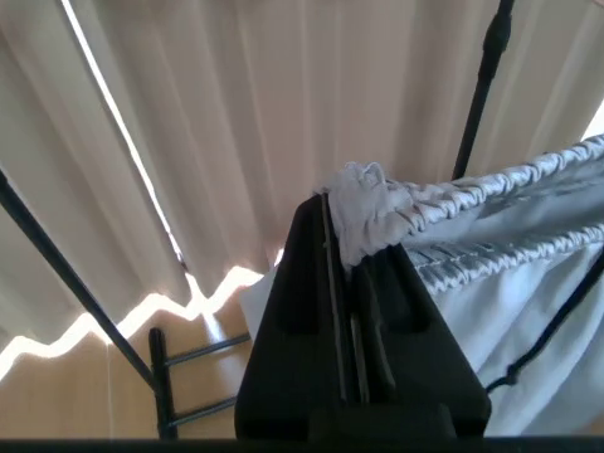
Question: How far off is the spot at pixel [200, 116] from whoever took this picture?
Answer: About 33.7 in.

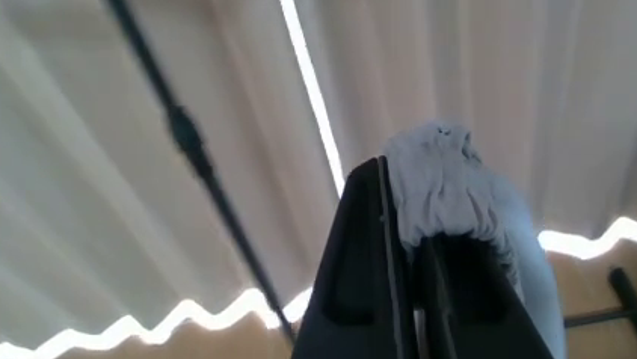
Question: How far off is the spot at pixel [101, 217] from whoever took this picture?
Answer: About 42.5 in.

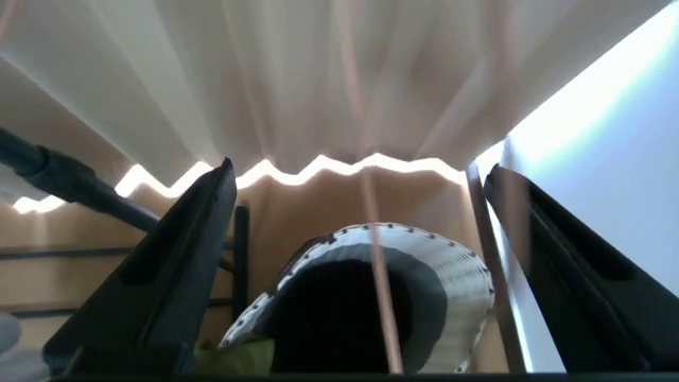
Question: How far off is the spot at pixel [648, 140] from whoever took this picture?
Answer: About 22.5 in.

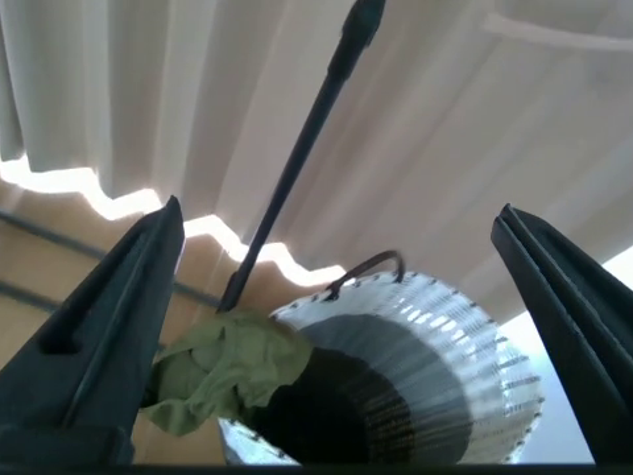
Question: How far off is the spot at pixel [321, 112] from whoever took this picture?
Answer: About 19.5 in.

